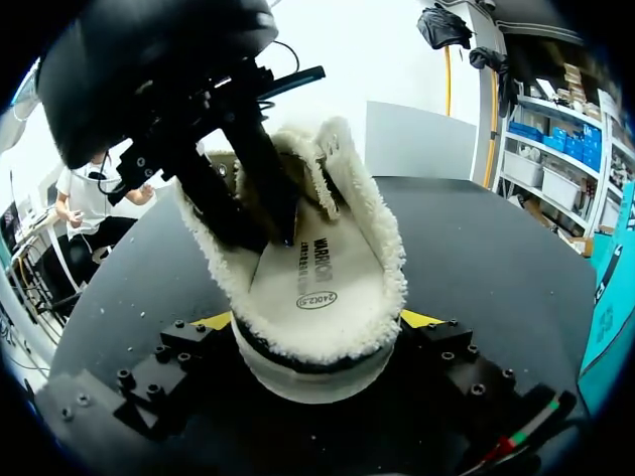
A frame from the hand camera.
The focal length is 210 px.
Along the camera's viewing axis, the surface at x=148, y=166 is 69 mm out.
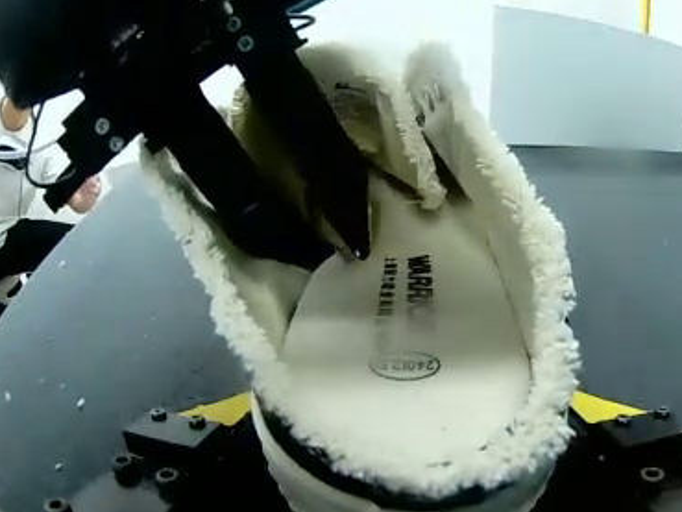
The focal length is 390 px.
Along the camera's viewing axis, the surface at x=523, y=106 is 326 mm out.
